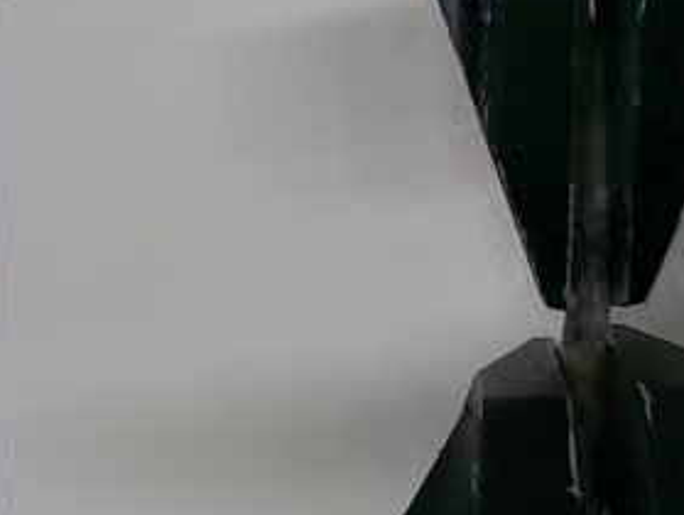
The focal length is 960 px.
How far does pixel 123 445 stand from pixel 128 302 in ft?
0.065

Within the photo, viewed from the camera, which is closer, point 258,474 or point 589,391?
point 589,391

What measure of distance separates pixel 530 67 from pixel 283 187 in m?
0.069

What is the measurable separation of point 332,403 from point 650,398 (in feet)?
0.205

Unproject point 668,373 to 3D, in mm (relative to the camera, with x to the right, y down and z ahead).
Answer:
(27, 10, 77)

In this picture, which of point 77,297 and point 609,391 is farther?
point 77,297

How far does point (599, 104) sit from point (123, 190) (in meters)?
0.084

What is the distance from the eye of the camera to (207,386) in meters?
0.135

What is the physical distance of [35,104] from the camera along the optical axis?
0.151 meters

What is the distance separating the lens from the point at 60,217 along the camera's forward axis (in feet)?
0.481

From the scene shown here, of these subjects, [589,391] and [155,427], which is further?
[155,427]

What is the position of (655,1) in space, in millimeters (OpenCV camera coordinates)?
(23, -19, 70)

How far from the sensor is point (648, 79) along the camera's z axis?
0.239 ft

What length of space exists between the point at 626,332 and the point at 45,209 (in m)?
0.092

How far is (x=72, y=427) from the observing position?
0.139 meters

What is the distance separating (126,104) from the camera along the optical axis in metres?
0.147

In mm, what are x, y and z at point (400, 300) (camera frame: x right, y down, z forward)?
(8, 6, 130)

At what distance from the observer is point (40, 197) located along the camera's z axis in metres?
0.148

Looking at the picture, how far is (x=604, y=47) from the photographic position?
77 millimetres

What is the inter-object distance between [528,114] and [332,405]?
65 mm

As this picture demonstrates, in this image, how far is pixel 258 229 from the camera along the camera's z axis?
0.138 metres
